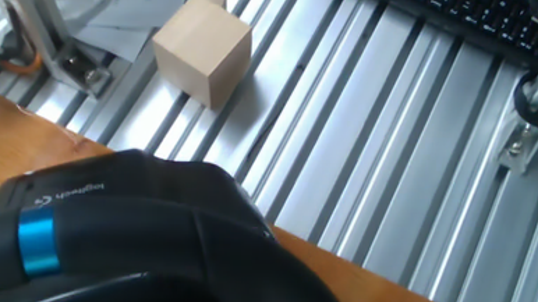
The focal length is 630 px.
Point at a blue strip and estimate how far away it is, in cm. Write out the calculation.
Position in the image: (36, 219)
Endpoints: (32, 209), (43, 276)
Apparent span = √((43 − 32)² + (276 − 209)²) = 68 px
Physical span ≈ 2.6 cm
Depth = focal length × physical span ÷ apparent span = 630 × 2.6 ÷ 68 = 24.1 cm
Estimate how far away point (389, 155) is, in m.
0.55
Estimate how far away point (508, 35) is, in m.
0.58
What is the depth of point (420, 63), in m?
0.59
